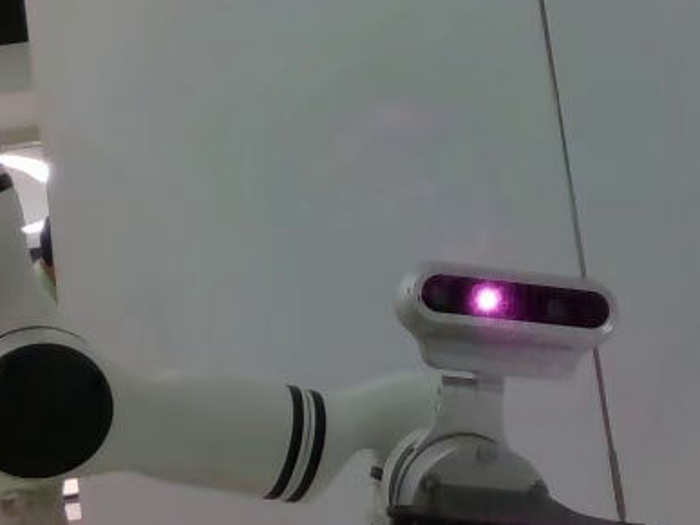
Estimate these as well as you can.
[request] Looking at this photo, what's the depth of pixel (387, 299)? Give it in centimetres. Roughly is fine. Say it as you would aloud.
[reply] seventy-seven centimetres
[request] Looking at this photo, what's the depth of pixel (615, 218)? Give it in centimetres. Roughly is fine. Say it as you would aloud.
[reply] seventy-six centimetres
[request] Looking at this photo, what's the depth of pixel (312, 332)? Give it in centimetres. Roughly is fine. Say it as you would aloud.
[reply] seventy-seven centimetres
